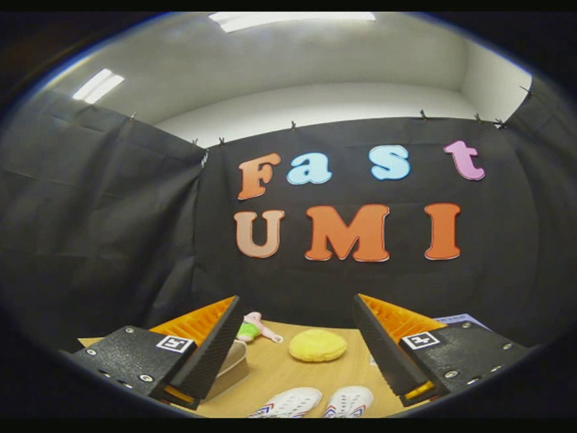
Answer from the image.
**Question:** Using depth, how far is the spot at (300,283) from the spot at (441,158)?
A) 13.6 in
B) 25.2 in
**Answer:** B

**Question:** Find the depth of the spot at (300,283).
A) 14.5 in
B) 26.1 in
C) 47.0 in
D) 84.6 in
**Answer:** B

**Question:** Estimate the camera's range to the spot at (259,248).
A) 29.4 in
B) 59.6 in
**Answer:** A

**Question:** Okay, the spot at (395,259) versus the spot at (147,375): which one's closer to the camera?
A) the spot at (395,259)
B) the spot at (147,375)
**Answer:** B

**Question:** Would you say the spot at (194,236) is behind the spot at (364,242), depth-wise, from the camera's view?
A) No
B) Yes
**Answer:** B

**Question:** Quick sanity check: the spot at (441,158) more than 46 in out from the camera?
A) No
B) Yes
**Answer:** A

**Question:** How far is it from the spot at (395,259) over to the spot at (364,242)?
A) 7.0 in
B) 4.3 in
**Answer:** B

